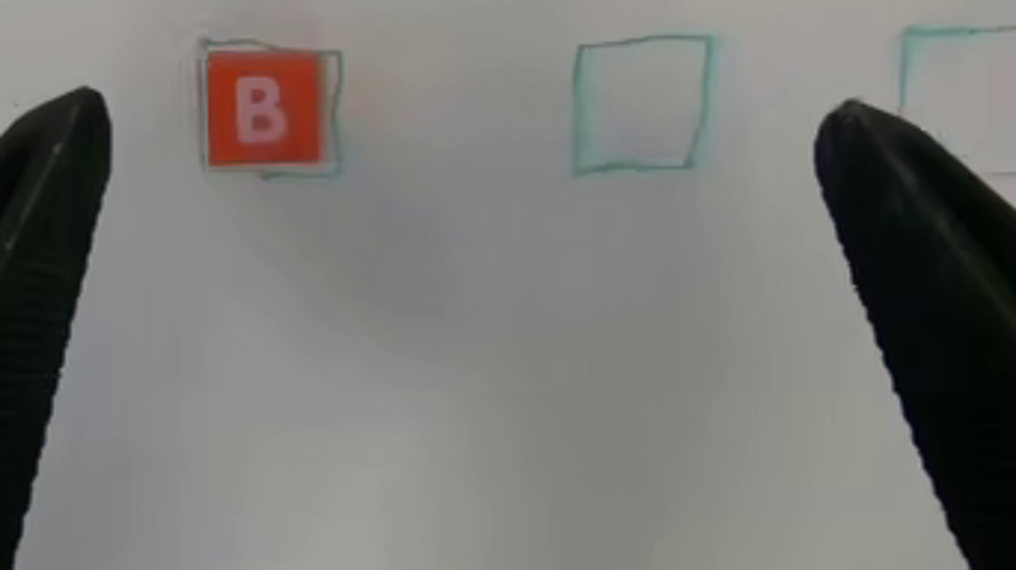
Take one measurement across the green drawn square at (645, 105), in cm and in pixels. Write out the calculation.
Physical size ≈ 4.4 cm
Opposite edges: (574, 105), (711, 105)
Size in the image = 711 − 574 = 137 px
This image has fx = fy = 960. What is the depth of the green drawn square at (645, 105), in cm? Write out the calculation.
Distance from the camera = focal length × physical size / size in the image = 960 × 4.4 / 137 = 30.8 cm
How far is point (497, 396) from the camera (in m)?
0.307
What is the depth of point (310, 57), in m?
0.262
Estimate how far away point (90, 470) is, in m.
0.291
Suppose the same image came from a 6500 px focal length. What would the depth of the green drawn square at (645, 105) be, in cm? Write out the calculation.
Distance from the camera = focal length × physical size / size in the image = 6500 × 4.4 / 137 = 208.8 cm
